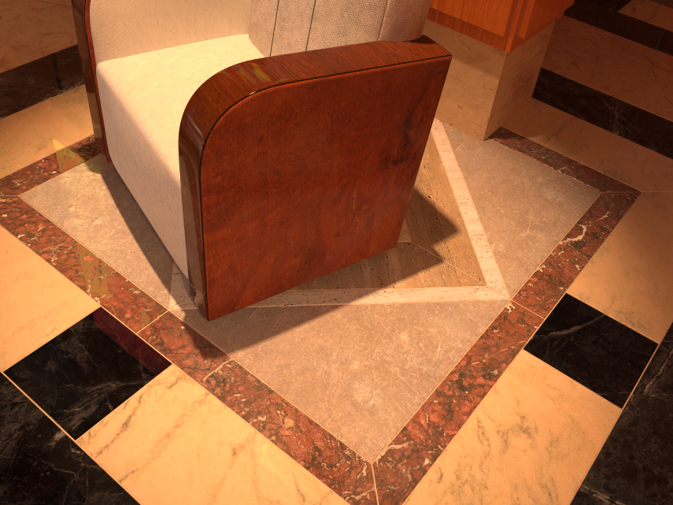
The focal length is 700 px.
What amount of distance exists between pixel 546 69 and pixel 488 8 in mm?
767

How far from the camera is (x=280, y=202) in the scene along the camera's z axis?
4.64 ft

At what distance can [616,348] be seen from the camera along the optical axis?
1.63m

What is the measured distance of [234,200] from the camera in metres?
1.34

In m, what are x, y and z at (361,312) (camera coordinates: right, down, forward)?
(0.06, 0.14, 1.65)

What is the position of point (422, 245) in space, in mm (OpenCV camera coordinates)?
(226, -19, 1834)

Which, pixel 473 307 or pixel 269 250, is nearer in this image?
pixel 269 250

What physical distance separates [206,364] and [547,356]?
77 centimetres

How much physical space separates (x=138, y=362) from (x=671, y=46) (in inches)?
97.5

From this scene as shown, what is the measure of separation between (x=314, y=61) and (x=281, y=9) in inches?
15.5

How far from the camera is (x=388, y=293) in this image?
1.70m

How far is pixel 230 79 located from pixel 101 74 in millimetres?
582

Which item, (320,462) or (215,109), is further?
(320,462)

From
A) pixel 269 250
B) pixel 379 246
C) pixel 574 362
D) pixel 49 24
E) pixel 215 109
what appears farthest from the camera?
pixel 49 24

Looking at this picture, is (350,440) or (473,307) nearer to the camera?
(350,440)

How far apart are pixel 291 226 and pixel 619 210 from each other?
1.06 metres

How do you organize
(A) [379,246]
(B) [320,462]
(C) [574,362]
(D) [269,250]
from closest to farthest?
(B) [320,462] < (D) [269,250] < (C) [574,362] < (A) [379,246]

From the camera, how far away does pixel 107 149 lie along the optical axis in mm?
1863

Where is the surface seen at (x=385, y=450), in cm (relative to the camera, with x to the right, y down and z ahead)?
(10, 39, 140)

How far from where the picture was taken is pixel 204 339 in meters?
1.56

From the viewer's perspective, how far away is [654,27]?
2.94 m

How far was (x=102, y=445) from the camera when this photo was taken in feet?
4.45

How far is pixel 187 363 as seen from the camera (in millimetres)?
1507
